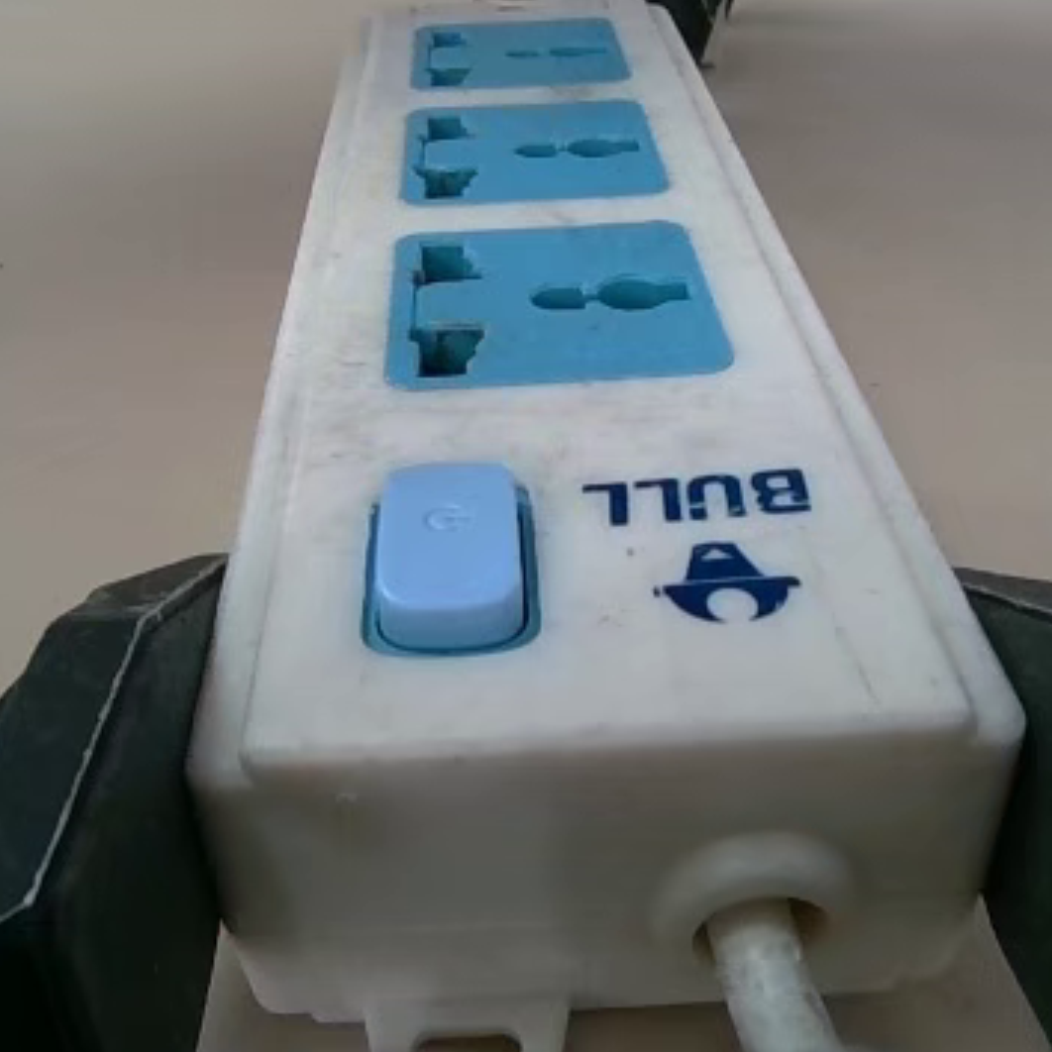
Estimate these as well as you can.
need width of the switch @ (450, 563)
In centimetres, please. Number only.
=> 1.0
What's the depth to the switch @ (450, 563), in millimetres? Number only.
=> 83
